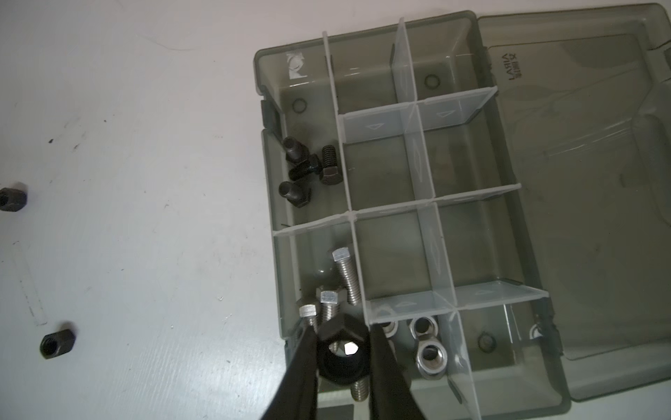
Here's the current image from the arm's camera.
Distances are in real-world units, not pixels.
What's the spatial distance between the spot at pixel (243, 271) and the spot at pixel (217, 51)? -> 9.1 inches
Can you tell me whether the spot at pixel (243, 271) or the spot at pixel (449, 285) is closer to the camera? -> the spot at pixel (449, 285)
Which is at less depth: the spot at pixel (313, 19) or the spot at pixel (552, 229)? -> the spot at pixel (552, 229)
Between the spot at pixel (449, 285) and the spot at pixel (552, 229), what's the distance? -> 5.3 inches
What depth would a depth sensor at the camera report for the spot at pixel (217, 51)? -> 10.5 inches
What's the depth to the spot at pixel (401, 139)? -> 9.4 inches
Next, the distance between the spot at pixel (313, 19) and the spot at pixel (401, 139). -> 6.5 inches
